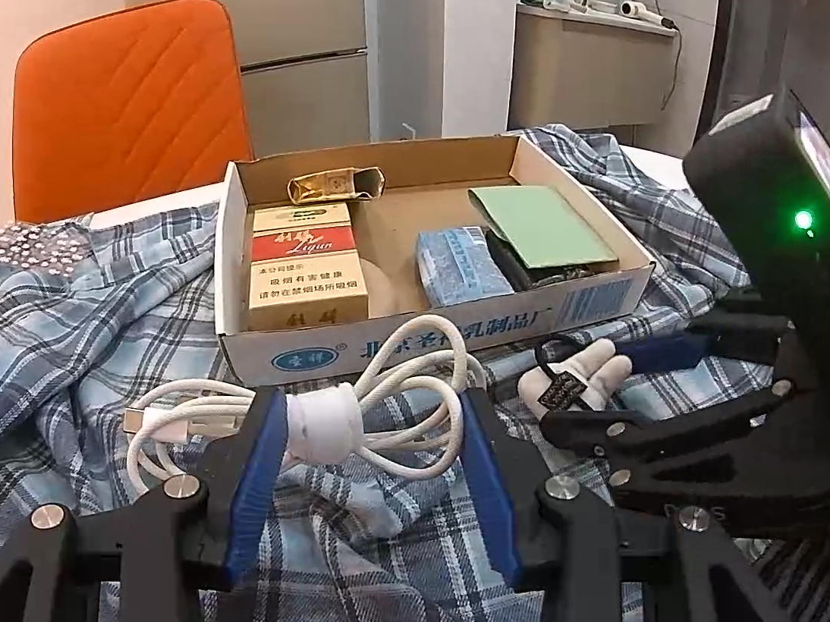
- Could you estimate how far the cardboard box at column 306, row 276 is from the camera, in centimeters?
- Approx. 22.5 cm
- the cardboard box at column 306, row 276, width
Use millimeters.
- Approx. 55 mm
